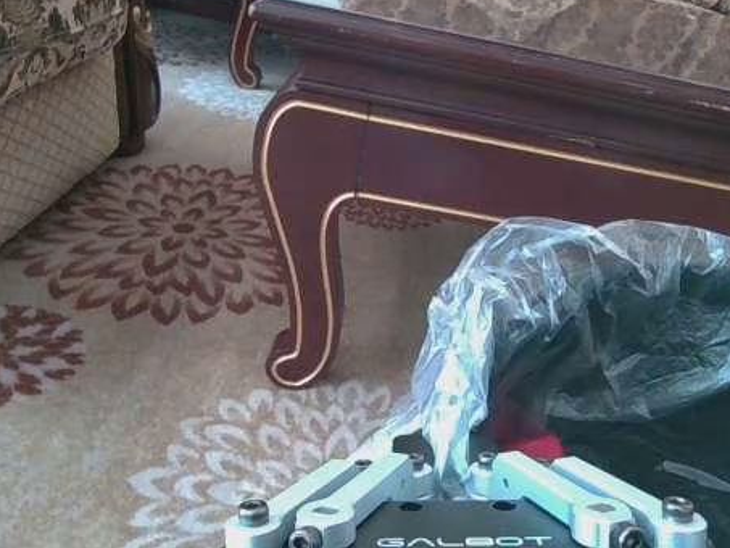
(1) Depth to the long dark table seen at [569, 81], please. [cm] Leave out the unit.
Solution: 60.6
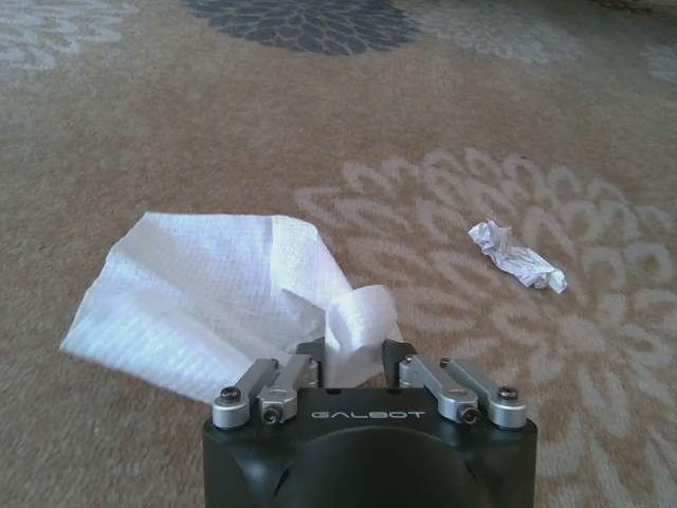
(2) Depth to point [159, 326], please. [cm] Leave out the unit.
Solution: 20.1
